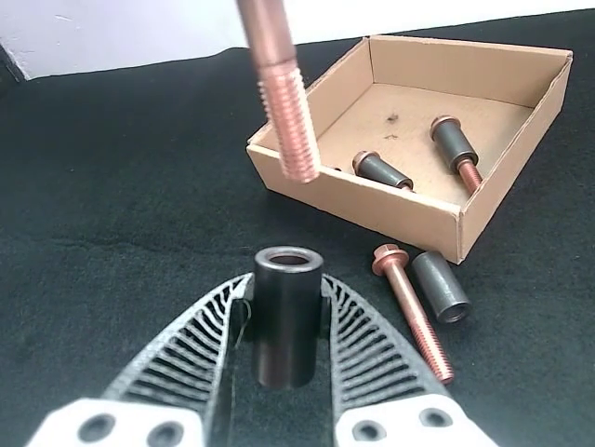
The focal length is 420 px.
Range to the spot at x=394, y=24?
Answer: 0.436 meters
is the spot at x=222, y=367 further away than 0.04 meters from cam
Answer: yes
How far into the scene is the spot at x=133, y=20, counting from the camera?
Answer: 0.527 meters
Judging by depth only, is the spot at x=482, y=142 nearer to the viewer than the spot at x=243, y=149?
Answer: yes
